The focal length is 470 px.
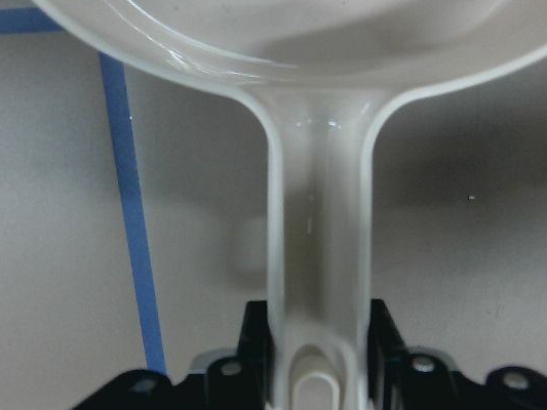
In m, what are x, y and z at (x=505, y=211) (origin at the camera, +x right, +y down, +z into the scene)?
(0.108, 0.003, 0.220)

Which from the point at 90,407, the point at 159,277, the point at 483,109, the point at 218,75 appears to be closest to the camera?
the point at 90,407

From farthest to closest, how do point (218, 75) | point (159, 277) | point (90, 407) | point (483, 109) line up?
1. point (159, 277)
2. point (483, 109)
3. point (218, 75)
4. point (90, 407)

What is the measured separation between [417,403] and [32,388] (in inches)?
8.75

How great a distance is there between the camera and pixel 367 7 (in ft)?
0.58

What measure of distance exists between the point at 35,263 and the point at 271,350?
147 millimetres

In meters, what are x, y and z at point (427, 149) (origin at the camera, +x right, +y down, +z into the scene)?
(0.070, -0.025, 0.214)

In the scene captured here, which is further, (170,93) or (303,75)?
(170,93)

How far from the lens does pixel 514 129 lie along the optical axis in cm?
21.2

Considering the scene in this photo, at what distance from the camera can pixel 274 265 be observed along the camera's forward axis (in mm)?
150

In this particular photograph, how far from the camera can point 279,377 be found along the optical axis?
0.14m

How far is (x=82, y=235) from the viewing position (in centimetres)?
22.7

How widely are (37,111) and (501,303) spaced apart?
0.776ft

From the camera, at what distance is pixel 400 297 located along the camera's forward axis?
0.761ft

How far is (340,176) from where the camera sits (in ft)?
0.49

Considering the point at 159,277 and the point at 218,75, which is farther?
the point at 159,277

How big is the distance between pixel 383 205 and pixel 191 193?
3.52 inches

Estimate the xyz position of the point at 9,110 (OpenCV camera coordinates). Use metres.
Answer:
(-0.118, -0.043, 0.214)

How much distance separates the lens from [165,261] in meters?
0.23

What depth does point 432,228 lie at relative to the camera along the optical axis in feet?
0.73

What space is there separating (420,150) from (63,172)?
16.4 centimetres

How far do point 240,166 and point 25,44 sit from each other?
0.11 metres

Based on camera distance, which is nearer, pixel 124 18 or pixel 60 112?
pixel 124 18
